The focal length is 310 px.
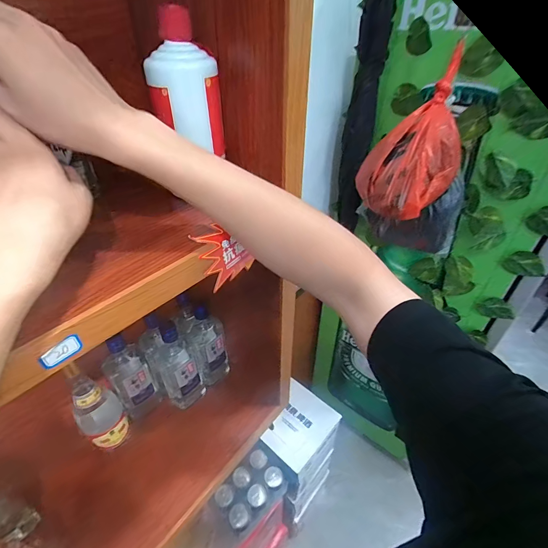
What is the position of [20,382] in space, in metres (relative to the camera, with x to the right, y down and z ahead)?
(-0.177, 0.076, 0.218)

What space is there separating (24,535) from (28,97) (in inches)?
26.09

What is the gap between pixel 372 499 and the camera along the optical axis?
1.392m

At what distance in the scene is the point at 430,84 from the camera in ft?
2.190

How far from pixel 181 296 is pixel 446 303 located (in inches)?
29.31

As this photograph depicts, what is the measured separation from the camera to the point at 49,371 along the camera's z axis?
23.3cm

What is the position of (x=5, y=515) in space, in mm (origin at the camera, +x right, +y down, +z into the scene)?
(-432, 388, 502)

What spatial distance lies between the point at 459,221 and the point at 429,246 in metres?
0.091

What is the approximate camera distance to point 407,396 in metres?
0.273

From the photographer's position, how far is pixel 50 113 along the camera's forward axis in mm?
237

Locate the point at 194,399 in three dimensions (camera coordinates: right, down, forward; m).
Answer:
(-0.183, 0.289, 0.718)

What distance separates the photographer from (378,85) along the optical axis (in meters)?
0.768

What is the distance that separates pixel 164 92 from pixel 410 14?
64.5 cm

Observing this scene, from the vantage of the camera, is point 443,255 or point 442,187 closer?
point 442,187

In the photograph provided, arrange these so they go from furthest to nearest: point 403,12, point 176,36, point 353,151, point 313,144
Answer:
point 313,144 > point 353,151 > point 403,12 > point 176,36

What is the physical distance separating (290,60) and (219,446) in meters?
0.712

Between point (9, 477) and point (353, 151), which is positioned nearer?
point (9, 477)

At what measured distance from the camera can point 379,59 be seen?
2.428 feet

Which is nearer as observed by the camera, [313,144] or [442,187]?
[442,187]

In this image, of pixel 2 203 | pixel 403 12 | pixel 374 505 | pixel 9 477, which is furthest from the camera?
pixel 374 505

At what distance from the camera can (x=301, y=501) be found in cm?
109.9

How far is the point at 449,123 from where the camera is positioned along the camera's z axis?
611mm

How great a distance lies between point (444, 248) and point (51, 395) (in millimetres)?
923
